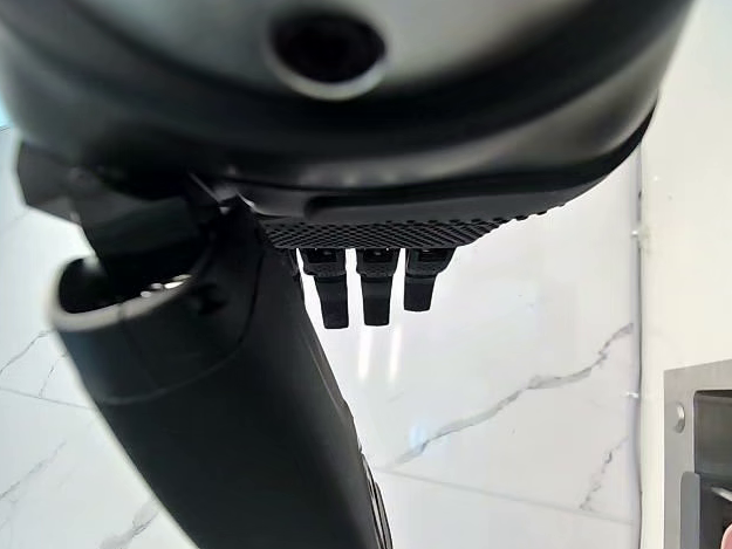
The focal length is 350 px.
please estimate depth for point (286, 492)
6.2 cm

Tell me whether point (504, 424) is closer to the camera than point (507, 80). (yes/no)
No

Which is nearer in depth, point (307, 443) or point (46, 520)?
Point (307, 443)

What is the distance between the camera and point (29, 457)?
53.7 cm

